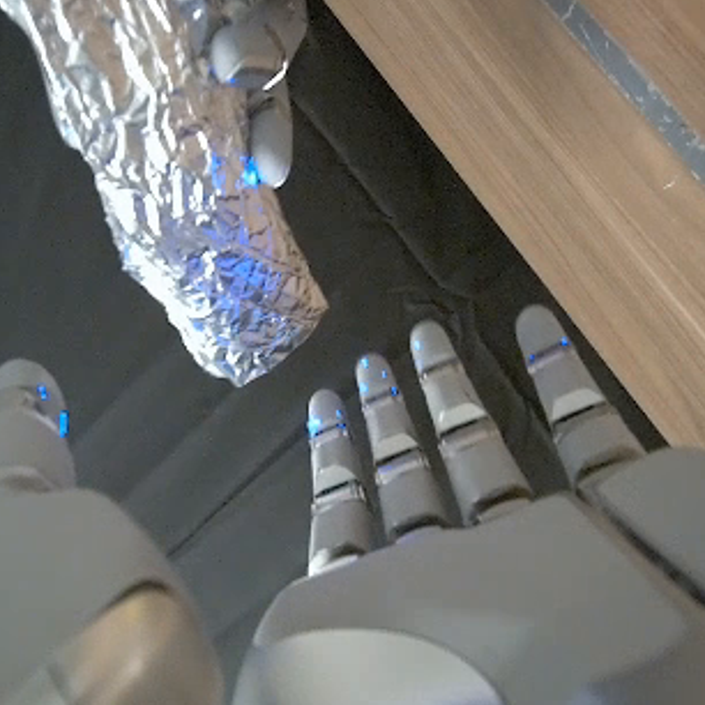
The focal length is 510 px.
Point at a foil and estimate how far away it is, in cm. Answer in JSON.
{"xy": [153, 120], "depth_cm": 15.5}
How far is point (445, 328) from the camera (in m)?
0.544
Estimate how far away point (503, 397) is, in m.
0.532
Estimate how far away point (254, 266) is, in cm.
20.4
